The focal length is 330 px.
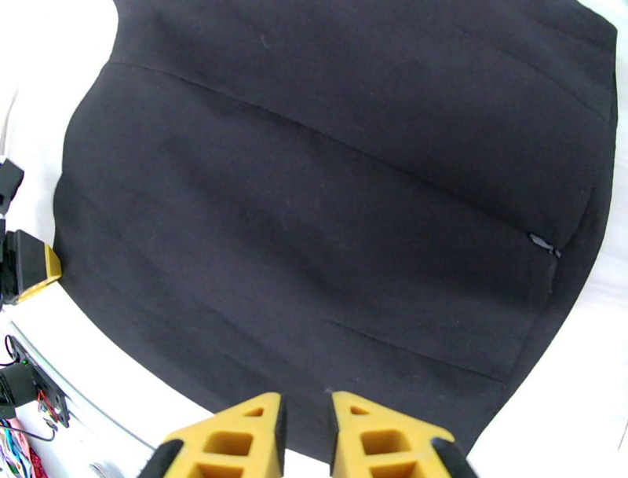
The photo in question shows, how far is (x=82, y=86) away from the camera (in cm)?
24.1

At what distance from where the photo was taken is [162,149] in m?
0.206

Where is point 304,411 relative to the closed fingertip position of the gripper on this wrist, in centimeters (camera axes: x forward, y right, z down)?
(9.9, -0.6, 5.6)

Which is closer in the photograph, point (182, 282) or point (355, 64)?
point (355, 64)

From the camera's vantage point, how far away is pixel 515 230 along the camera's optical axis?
14.5 centimetres

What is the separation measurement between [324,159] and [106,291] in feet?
0.686

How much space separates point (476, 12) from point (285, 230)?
0.179 m

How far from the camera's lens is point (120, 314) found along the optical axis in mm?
233

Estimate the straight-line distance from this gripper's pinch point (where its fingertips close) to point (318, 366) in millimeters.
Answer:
96

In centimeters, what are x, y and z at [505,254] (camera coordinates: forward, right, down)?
(14.7, 10.0, 0.6)

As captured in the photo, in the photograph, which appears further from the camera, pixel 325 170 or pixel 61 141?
pixel 61 141

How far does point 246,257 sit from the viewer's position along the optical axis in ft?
0.628

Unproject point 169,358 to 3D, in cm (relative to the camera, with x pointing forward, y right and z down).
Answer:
(21.9, -10.6, 8.5)

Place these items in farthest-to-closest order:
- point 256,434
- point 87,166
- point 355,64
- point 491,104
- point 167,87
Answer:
point 87,166
point 167,87
point 355,64
point 491,104
point 256,434

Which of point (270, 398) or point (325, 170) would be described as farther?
point (325, 170)

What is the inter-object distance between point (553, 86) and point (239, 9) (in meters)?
0.210

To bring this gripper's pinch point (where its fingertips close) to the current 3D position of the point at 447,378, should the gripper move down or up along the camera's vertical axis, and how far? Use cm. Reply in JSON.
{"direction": "down", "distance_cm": 2.6}

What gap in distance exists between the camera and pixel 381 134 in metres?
0.163

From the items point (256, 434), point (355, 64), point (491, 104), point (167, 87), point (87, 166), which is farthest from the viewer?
point (87, 166)

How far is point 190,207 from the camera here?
0.661 ft

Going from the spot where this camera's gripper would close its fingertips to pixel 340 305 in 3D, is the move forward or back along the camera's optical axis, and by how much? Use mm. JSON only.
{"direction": "forward", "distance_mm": 87}

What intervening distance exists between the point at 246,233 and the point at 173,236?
0.057m

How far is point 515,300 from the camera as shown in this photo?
14.7cm

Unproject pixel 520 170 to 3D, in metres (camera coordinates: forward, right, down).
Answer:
(0.142, 0.108, -0.038)

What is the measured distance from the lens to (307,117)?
175 mm

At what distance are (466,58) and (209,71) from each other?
0.531ft
